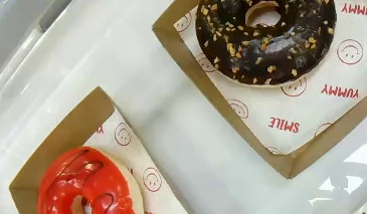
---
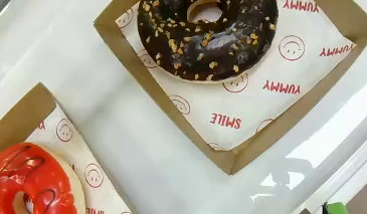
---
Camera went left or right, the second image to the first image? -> left
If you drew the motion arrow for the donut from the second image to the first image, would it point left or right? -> right
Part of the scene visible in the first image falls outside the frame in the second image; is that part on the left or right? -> left
